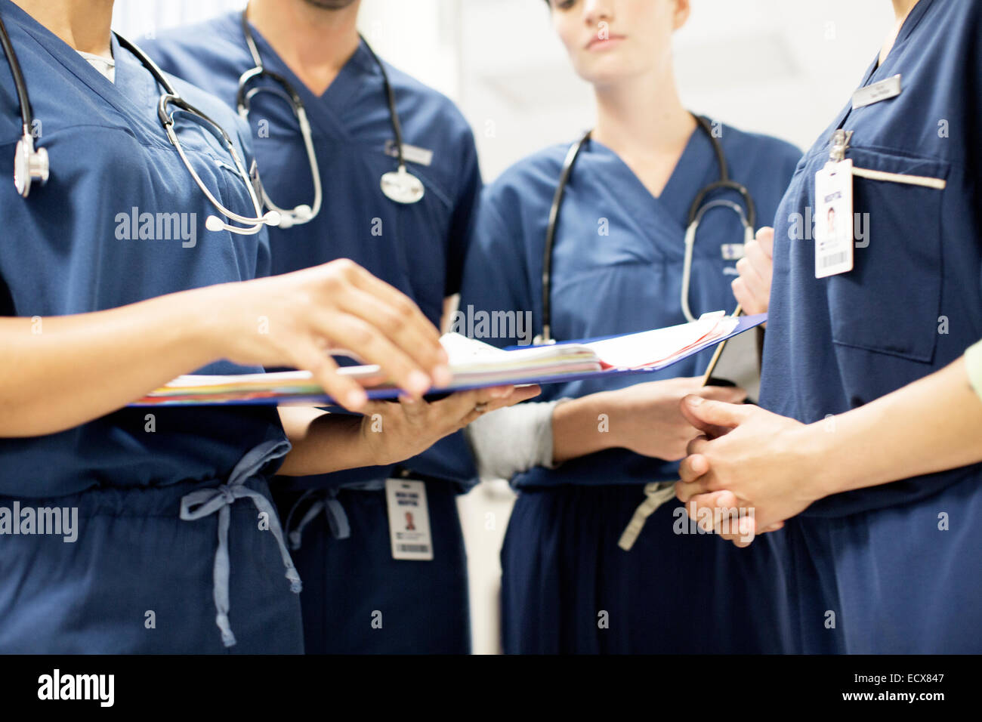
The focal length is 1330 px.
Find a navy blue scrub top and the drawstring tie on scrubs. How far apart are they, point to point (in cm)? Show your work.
Navy blue scrub top: at (352, 180), depth ≈ 147.5 cm
Drawstring tie on scrubs: at (222, 505), depth ≈ 104.7 cm
Difference across the image ≈ 31.8 cm
Depth difference = 147.5 − 104.7 = 42.8 cm
Total distance = √(difference across the image² + depth difference²) = √(31.8² + 42.8²) = 53.3 cm
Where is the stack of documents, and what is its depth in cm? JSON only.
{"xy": [474, 365], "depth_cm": 88.7}
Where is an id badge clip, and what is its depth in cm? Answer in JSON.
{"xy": [835, 211], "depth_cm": 102.8}
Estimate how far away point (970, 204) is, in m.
0.98
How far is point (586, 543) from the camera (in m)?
1.47
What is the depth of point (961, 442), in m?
0.93
